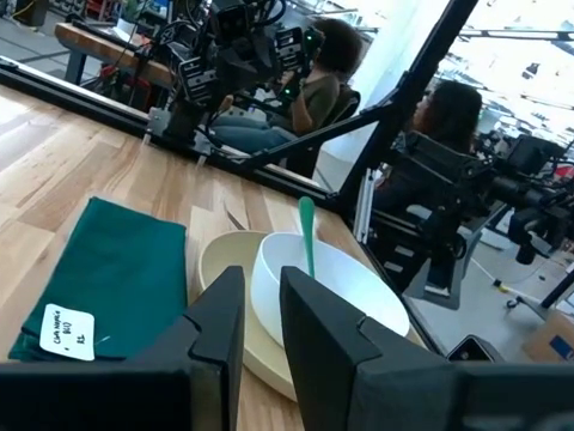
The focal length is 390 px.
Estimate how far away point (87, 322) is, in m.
0.279
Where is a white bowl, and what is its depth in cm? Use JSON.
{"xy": [348, 279], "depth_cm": 44.1}
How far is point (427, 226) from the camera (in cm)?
88.9
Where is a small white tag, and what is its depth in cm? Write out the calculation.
Pixel: (67, 323)
Endpoints: (42, 326), (92, 337)
Span in pixels = √((92 - 42)² + (337 - 326)²) = 51 px
Real span ≈ 3.3 cm
Distance from the camera = focal length · real span / span in pixels = 390 · 3.3 / 51 = 25.2 cm
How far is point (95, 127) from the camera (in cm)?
67.1
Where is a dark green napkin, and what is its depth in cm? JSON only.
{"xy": [117, 279], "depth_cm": 34.1}
